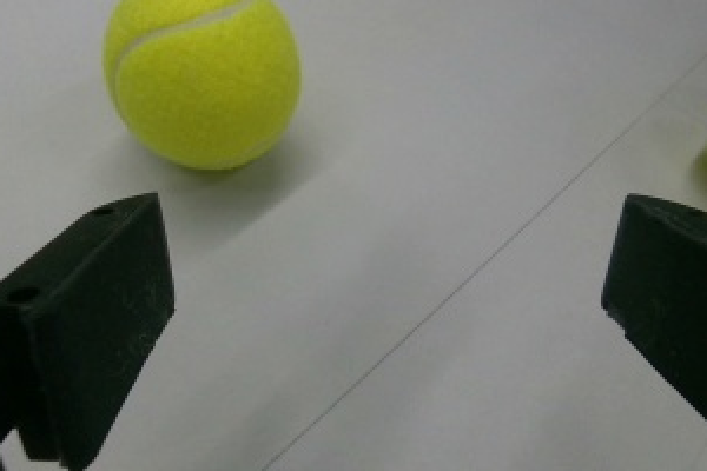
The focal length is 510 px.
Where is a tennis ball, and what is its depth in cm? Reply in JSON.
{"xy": [201, 62], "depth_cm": 15.0}
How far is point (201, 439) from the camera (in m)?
0.147
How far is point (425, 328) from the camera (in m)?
0.175
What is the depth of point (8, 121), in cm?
20.1
